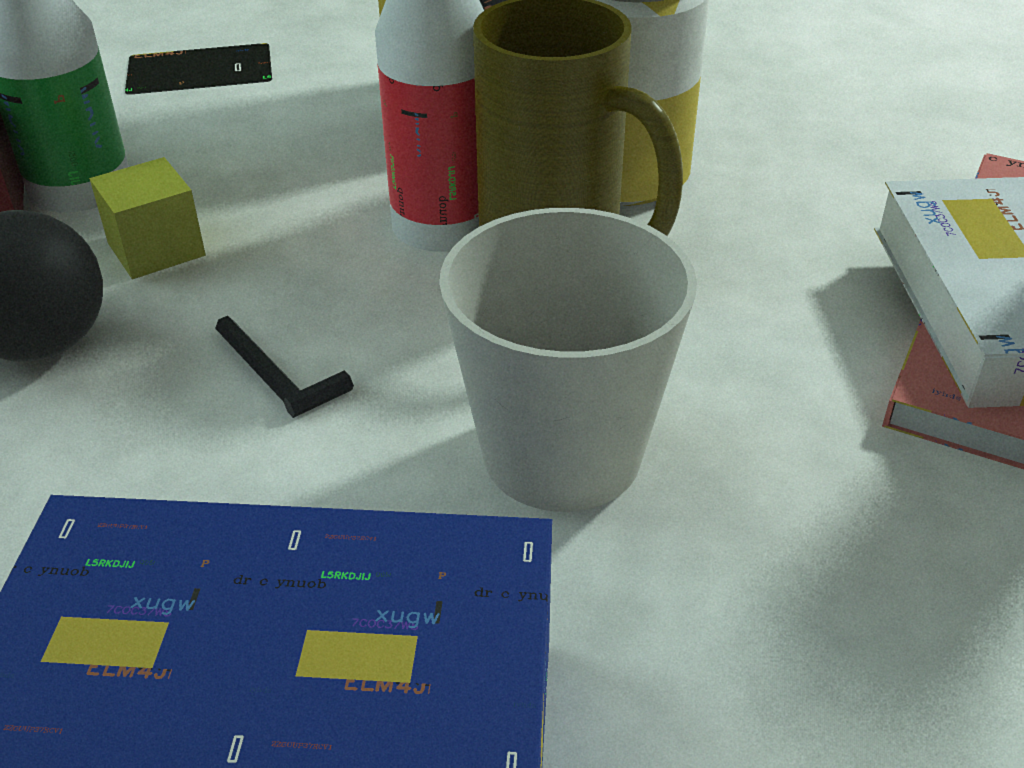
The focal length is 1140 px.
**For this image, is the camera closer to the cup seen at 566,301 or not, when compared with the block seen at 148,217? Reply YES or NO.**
YES

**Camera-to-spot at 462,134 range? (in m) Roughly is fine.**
0.51

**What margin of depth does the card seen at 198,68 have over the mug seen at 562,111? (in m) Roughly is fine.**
0.24

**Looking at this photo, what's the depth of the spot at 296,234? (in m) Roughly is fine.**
0.56

